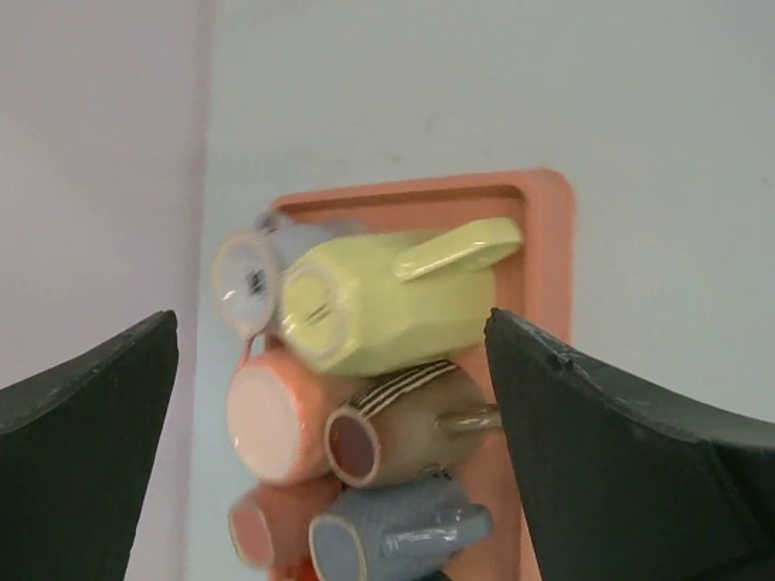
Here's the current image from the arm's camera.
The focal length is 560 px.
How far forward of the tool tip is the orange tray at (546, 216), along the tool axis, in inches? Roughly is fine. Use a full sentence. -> Along the gripper's pointing direction, the orange tray lies ahead of the fingertips by 5 in.
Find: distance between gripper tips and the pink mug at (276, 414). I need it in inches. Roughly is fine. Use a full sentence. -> Distance from the claw tips to the pink mug at (276, 414) is estimated at 8 in.
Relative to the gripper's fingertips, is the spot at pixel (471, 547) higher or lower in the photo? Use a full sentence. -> The spot at pixel (471, 547) is lower in the photo.
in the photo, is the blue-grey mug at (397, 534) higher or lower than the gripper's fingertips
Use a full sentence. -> In the photo, the blue-grey mug at (397, 534) appears lower than the gripper's fingertips.
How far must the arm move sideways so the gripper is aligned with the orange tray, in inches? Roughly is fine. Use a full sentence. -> I need to move sideways to line up with the orange tray, and the move is 4 in right.
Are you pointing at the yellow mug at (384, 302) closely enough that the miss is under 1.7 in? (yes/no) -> No
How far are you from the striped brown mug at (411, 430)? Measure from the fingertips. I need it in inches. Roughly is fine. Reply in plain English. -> Distance from the fingertips to the striped brown mug at (411, 430): 7 in.
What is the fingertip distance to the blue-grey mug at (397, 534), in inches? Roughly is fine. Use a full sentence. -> The blue-grey mug at (397, 534) lies roughly 8 in from the fingertips.
